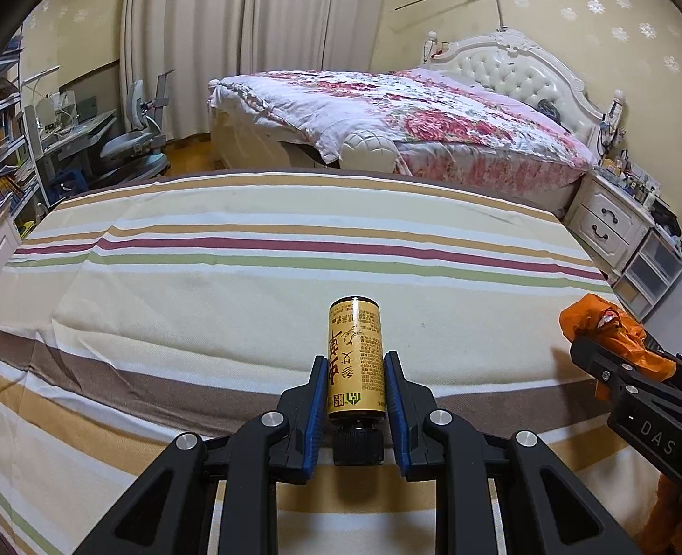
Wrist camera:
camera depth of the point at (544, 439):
112 millimetres.
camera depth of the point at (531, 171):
793 millimetres.
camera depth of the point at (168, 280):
179 millimetres.
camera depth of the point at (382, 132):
480 millimetres.
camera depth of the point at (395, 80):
1509 millimetres.
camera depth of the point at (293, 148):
612 millimetres.
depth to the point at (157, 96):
1421 millimetres.
